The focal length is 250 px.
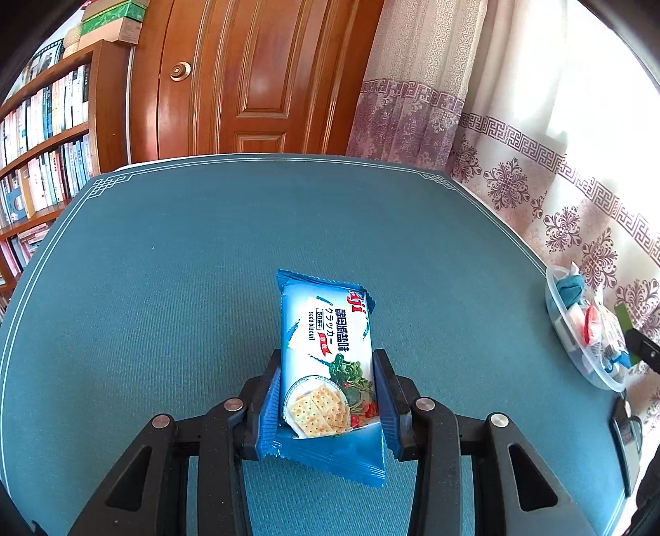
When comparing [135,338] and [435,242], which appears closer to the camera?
[135,338]

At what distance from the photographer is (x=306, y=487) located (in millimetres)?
100

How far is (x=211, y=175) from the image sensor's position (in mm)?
306

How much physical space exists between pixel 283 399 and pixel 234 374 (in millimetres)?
56

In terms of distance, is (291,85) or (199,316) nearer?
(199,316)

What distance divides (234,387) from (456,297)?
0.681 feet

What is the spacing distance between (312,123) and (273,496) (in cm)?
100.1

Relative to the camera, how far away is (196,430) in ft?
0.222

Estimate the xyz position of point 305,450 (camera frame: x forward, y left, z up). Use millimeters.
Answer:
(90, 11, -67)

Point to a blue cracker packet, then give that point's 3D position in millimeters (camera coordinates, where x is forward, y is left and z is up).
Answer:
(326, 342), at (113, 2, -24)

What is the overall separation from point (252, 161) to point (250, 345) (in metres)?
0.331

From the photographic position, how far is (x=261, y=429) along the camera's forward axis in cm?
7.1

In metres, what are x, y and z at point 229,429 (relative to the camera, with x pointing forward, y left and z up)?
(0.066, 0.032, -0.043)

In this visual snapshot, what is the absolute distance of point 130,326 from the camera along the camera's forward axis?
13.7 centimetres

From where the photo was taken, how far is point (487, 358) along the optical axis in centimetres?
18.1

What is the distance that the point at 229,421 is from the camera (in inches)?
2.71

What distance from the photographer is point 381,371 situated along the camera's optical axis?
0.329 ft

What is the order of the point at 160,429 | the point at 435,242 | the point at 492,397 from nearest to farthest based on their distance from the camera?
the point at 160,429 → the point at 492,397 → the point at 435,242
